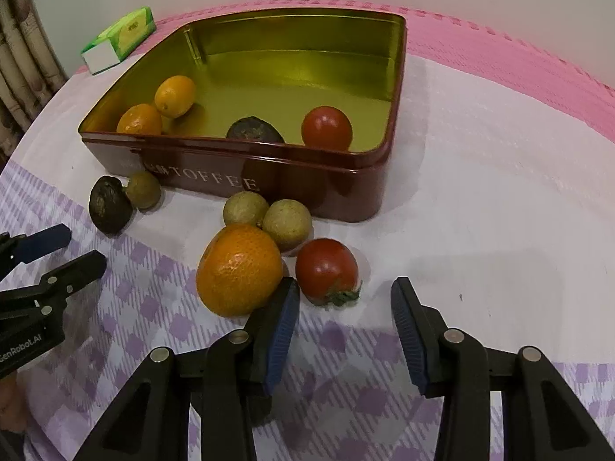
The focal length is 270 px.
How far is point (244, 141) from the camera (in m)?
0.107
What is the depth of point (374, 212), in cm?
14.3
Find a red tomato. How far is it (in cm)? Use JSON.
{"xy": [326, 127], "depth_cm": 14.3}
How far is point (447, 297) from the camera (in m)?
0.124
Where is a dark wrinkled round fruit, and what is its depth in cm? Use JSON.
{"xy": [250, 127], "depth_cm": 14.7}
